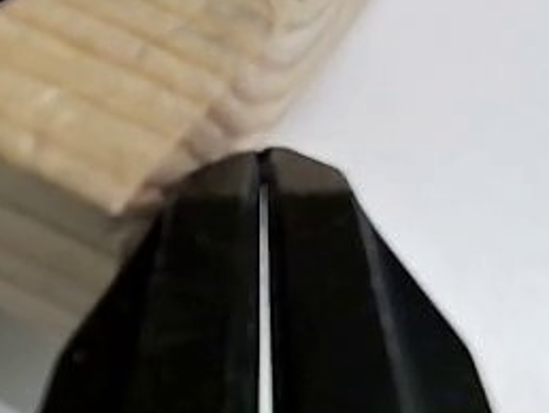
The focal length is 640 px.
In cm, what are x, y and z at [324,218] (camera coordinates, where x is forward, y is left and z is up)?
(7.8, -0.6, -0.1)

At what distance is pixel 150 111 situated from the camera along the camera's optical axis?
0.09m

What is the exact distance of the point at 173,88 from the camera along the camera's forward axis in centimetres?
9.1

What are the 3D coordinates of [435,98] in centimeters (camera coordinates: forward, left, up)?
(14.2, -3.5, 2.4)

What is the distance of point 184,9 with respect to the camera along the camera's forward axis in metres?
0.10

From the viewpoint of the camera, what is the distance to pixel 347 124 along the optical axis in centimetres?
13.6

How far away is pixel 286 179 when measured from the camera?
0.281 feet

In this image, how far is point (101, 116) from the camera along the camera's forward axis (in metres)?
0.09

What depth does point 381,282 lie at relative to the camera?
7.0 cm

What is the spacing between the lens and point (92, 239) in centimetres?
8.4

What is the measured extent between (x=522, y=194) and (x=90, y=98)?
88mm

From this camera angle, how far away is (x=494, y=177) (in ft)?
0.44

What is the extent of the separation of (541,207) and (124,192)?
0.287 ft

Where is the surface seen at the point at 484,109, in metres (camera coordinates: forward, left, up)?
(0.142, -0.045, 0.021)
